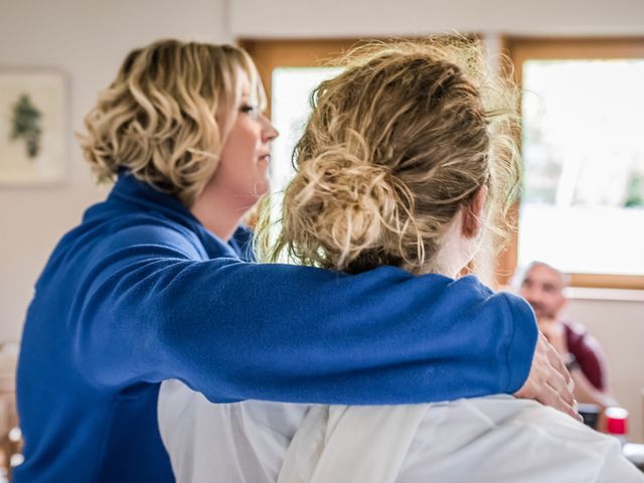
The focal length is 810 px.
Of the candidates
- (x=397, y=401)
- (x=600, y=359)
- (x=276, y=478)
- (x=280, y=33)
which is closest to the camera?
(x=397, y=401)

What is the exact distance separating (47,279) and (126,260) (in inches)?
12.4

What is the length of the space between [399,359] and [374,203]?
0.14 metres

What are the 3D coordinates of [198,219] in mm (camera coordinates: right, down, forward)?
(-213, -37, 1392)

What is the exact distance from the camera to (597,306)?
163 inches

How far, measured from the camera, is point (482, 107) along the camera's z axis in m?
0.85

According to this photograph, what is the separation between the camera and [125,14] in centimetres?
437

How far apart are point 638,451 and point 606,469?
161cm

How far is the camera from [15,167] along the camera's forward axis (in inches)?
180

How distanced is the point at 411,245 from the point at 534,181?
12.2 feet

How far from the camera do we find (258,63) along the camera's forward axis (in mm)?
4293

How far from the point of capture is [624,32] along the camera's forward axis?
13.1 ft

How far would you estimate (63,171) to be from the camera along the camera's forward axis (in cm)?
452

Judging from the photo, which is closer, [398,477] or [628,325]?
[398,477]

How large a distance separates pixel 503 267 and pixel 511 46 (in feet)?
3.77

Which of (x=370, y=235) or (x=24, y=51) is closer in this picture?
(x=370, y=235)

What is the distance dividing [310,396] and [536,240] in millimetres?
3773

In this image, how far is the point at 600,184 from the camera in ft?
14.0

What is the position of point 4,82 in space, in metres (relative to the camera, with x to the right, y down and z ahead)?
(-1.78, -0.89, 4.52)

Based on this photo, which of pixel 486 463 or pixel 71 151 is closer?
pixel 486 463

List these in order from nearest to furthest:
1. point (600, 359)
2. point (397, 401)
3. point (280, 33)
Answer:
point (397, 401)
point (600, 359)
point (280, 33)

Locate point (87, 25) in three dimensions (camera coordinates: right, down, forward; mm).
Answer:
(-1287, -1182, 4418)

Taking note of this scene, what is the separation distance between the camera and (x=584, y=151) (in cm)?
427
